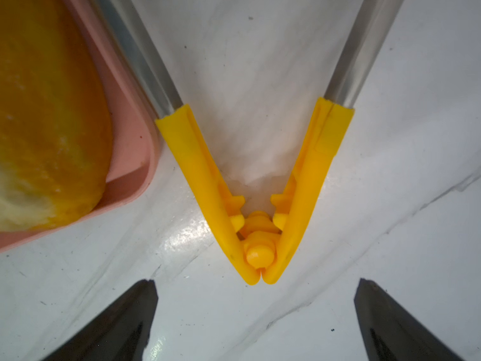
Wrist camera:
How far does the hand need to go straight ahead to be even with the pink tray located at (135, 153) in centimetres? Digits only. 4.5
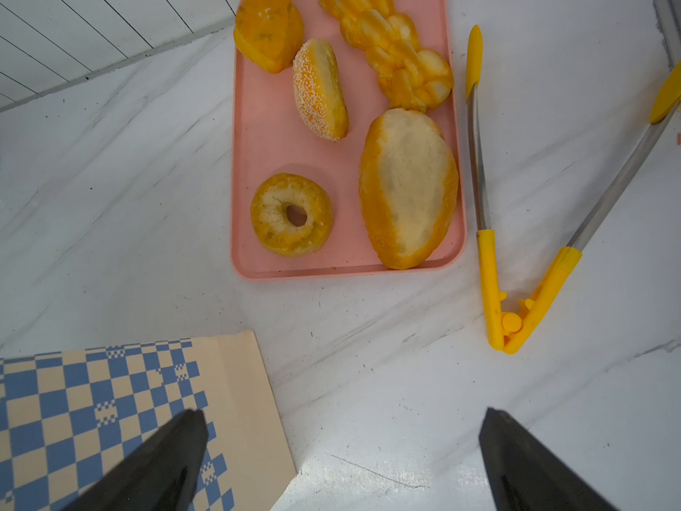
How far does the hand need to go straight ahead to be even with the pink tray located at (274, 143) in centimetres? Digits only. 32.8
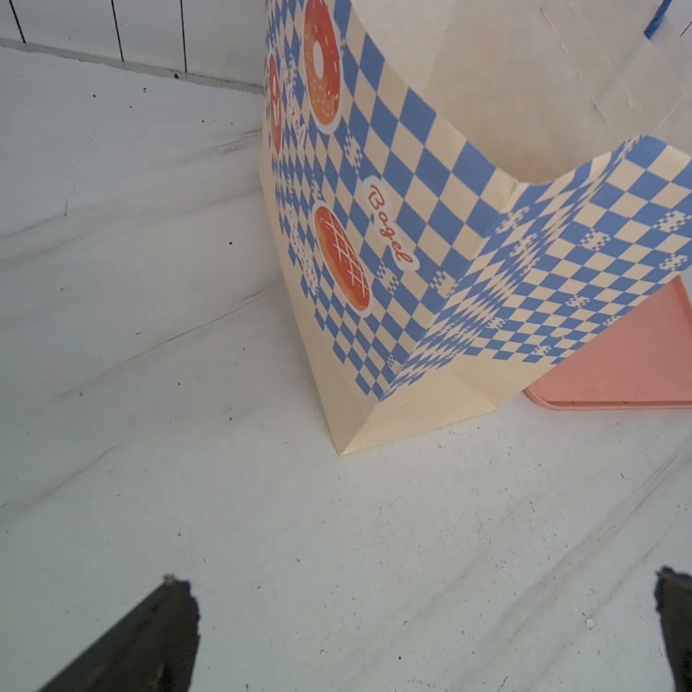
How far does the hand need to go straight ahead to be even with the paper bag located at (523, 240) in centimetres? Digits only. 8.8
